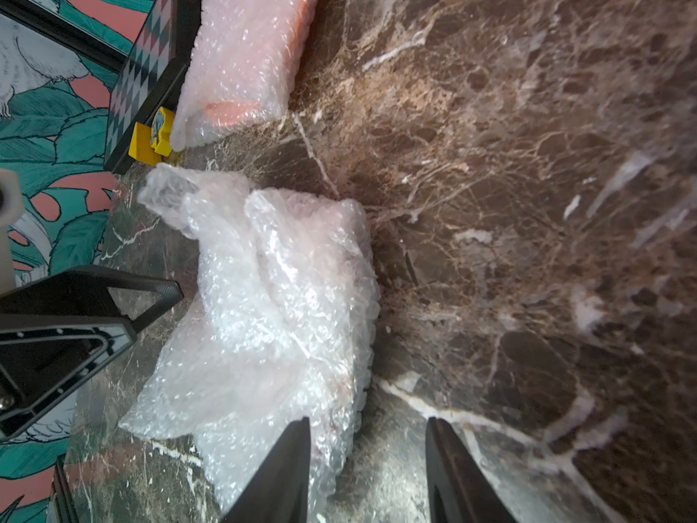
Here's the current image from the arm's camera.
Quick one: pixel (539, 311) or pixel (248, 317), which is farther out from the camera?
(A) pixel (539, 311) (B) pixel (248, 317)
B

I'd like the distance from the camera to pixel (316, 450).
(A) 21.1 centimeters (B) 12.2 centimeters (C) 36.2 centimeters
B

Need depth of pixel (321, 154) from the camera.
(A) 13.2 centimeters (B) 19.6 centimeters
B

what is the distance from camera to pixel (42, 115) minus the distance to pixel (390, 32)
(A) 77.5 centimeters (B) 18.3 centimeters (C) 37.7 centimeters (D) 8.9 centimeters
C

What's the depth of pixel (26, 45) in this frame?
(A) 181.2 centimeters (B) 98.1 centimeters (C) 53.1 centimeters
C

